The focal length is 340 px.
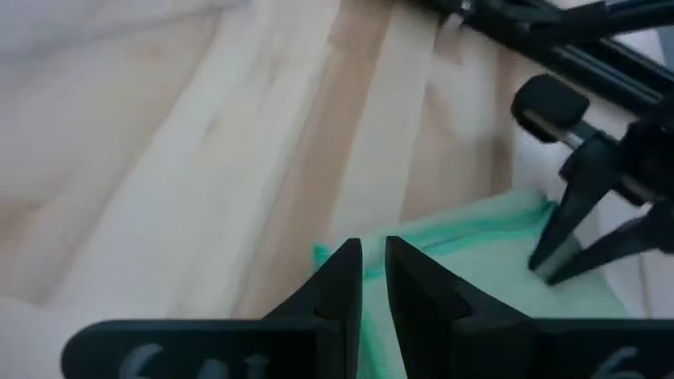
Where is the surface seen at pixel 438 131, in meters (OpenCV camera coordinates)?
(0.076, -0.048, 0.264)

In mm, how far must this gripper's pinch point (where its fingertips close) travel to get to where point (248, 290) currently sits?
95

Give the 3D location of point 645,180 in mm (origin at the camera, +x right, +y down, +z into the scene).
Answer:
(188, -8, 208)

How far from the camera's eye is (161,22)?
0.222m

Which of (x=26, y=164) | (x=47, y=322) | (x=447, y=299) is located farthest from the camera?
(x=26, y=164)

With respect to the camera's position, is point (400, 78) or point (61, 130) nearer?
point (61, 130)

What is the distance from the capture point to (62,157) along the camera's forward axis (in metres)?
0.174

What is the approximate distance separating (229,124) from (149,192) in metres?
0.061

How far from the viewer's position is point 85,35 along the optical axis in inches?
7.97

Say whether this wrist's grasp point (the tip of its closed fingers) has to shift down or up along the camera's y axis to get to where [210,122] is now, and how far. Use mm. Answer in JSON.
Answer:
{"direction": "up", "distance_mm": 62}

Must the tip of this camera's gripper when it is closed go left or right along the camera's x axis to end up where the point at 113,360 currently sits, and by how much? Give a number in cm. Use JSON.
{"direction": "left", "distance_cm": 3.4}

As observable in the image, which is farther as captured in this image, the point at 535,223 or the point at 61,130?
the point at 535,223

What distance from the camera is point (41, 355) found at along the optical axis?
0.142 m

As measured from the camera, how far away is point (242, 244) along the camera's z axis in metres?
0.186

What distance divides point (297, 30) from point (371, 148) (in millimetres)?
110

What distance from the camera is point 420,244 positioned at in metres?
0.219

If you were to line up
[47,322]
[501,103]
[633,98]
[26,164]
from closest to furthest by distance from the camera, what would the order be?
1. [47,322]
2. [26,164]
3. [501,103]
4. [633,98]

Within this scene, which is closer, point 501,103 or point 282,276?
point 282,276

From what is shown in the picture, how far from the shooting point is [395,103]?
261mm

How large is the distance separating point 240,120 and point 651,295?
1.111ft

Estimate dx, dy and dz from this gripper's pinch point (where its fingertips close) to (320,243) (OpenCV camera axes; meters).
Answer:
(-0.021, 0.010, 0.090)

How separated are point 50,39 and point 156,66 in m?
0.056

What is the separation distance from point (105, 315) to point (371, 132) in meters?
0.186

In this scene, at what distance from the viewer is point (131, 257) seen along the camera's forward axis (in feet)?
0.546

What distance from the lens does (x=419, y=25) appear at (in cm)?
30.6

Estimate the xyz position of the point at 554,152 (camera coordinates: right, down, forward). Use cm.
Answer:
(18.9, -3.6, 29.8)

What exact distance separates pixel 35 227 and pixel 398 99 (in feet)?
0.765
